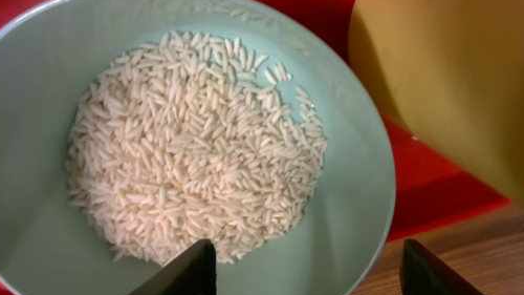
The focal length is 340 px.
I'm trying to aim at the light-blue bowl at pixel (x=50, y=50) — tell me the sideways and up/down shift. In centimetres, please. Round it. Answer in a sentence. 7 centimetres left and 5 centimetres up should do it.
